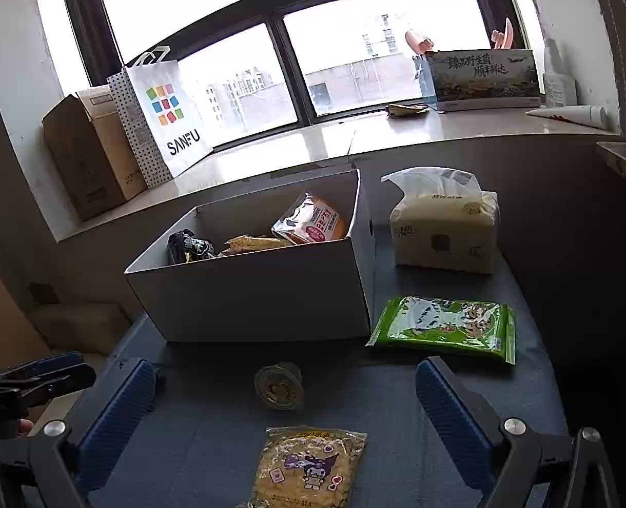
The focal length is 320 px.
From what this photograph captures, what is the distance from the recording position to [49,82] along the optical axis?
0.686 meters

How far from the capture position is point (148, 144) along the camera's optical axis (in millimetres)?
818

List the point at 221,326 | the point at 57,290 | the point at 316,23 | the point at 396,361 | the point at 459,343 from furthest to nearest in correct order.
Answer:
the point at 57,290 > the point at 316,23 > the point at 221,326 > the point at 396,361 > the point at 459,343

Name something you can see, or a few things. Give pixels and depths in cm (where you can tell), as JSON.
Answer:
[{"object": "windowsill", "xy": [339, 140]}, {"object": "cartoon-print cracker pack", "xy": [304, 477], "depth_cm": 18.8}, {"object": "orange pouch", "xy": [311, 220], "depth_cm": 37.9}, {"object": "dark packet", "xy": [186, 245], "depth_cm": 40.7}, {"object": "white cardboard box", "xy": [257, 298], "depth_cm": 32.2}, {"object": "small round jelly cup", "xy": [280, 386], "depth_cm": 26.6}]

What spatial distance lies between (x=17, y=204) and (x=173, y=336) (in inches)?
36.09

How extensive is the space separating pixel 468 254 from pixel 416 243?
2.69 inches

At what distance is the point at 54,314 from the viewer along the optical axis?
34.67 inches

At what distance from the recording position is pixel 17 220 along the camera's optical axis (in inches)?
29.60

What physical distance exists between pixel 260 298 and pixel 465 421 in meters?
0.267

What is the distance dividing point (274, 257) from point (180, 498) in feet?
0.797

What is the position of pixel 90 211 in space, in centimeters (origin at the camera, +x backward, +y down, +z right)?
(-83.5, -15.0, -71.8)

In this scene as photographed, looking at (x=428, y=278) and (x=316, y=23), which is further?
(x=316, y=23)

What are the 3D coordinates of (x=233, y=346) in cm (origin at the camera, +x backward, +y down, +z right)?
(-36.4, 11.2, -9.5)

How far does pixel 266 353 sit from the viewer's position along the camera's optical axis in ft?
1.118

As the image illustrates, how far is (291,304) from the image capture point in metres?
0.318

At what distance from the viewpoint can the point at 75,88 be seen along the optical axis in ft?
2.748

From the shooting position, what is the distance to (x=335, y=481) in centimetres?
18.2
